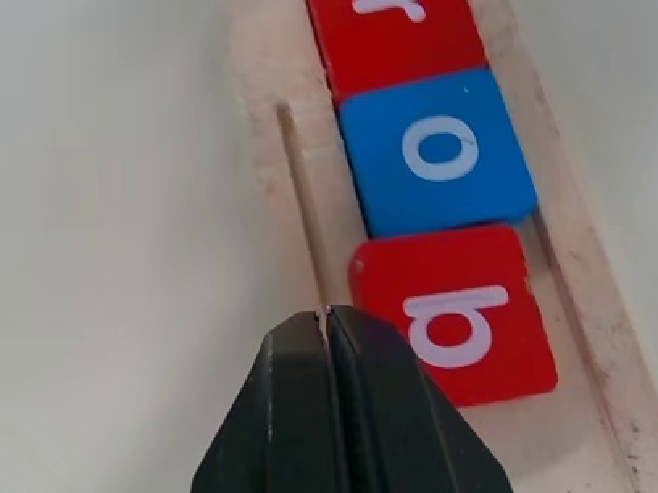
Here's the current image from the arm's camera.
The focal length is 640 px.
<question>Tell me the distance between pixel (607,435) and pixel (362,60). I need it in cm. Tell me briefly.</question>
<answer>Approximately 8.3 cm.</answer>
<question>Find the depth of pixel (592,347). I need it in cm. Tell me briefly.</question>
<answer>11.5 cm or so.</answer>
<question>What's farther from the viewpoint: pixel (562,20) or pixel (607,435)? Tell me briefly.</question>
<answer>Pixel (562,20), it's more distant.</answer>
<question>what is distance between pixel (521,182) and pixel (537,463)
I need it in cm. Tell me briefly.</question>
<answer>Around 4.9 cm.</answer>
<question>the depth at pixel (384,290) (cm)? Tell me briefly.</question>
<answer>It's roughly 11.0 cm from the lens.</answer>
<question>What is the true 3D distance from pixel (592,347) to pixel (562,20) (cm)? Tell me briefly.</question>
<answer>Just about 7.2 cm.</answer>
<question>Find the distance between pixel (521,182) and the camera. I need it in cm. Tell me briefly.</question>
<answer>The camera is 11.8 cm from pixel (521,182).</answer>
